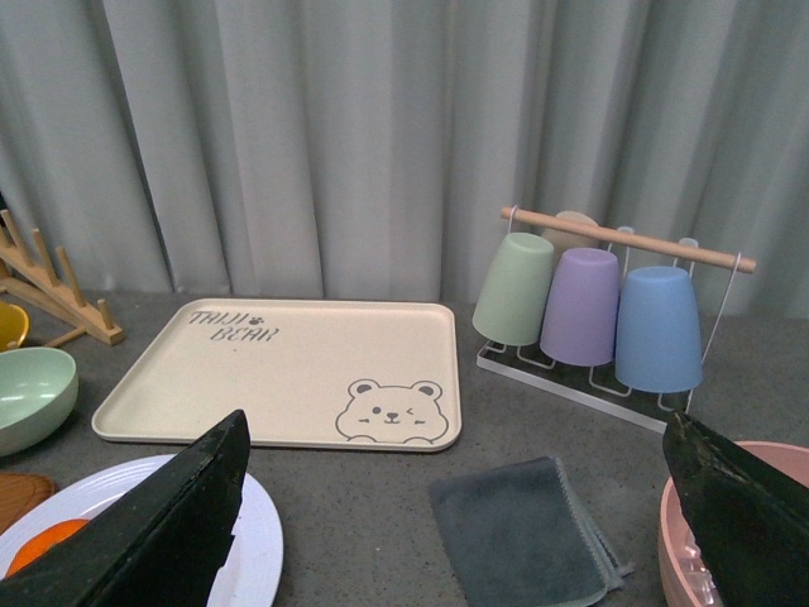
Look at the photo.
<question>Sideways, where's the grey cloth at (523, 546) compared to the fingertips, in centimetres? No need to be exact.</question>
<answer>Right by 8 centimeters</answer>
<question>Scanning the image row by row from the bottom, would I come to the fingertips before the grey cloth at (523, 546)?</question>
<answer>No</answer>
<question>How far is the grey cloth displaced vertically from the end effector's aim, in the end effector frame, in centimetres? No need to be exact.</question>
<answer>Down by 28 centimeters</answer>
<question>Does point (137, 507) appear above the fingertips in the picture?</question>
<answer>No</answer>
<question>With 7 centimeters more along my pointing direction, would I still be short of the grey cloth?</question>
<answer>Yes</answer>
